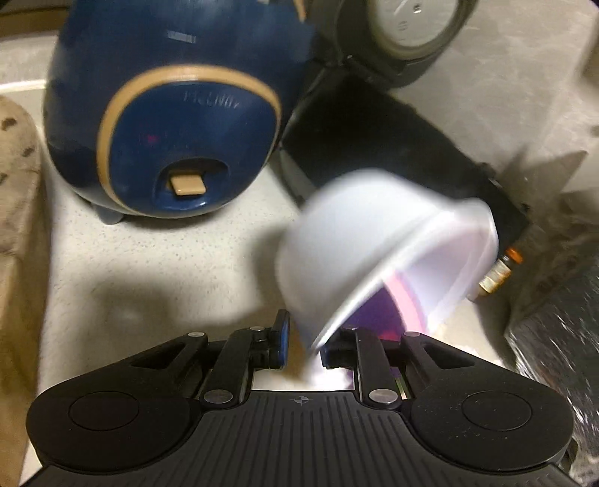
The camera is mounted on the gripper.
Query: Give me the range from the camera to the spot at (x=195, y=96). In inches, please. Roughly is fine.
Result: It's about 5 inches away.
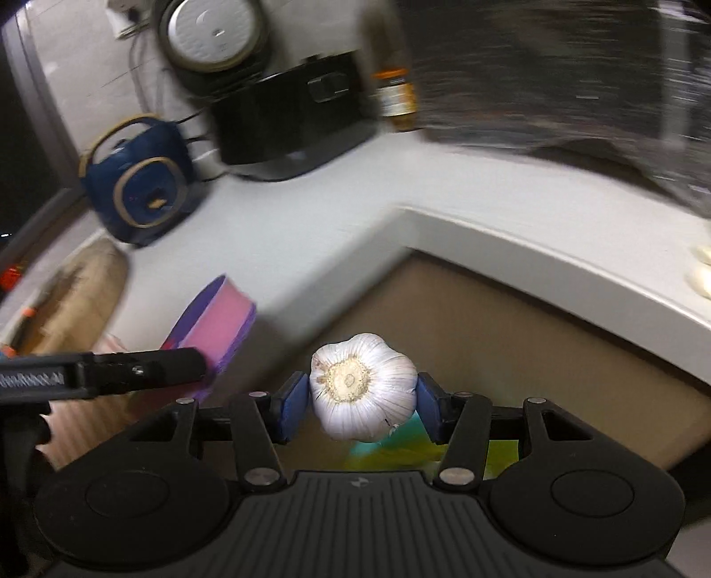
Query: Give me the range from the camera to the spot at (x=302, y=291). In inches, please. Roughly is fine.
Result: It's about 12 inches away.
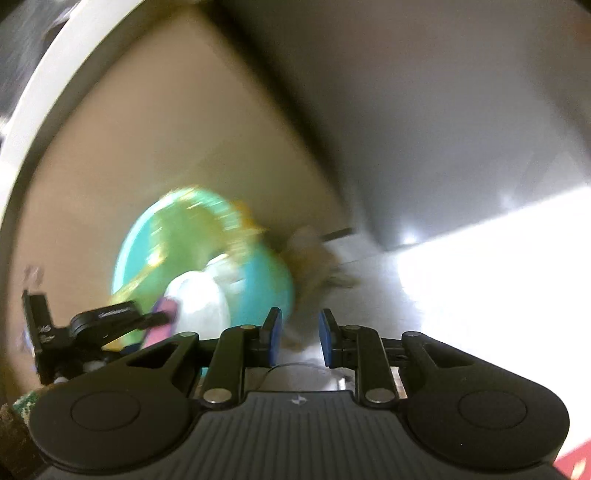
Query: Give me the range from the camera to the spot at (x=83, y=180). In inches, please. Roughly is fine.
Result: It's about 14 inches away.
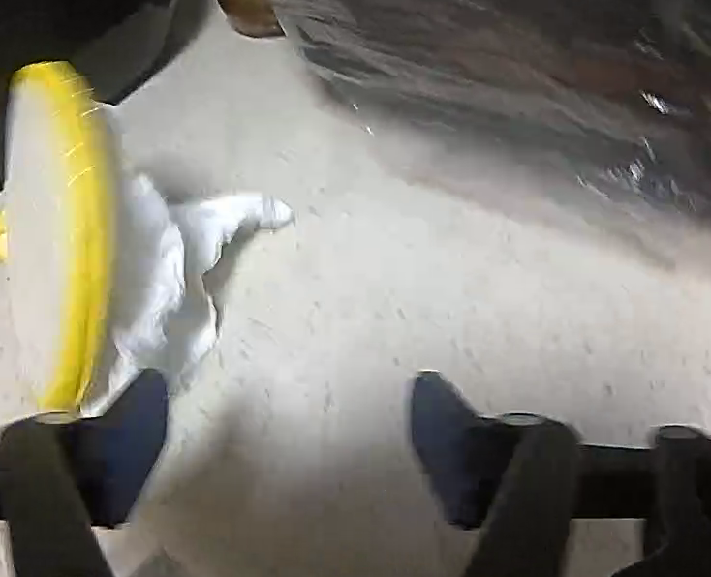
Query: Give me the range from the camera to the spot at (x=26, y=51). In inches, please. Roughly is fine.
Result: It's about 12 inches away.
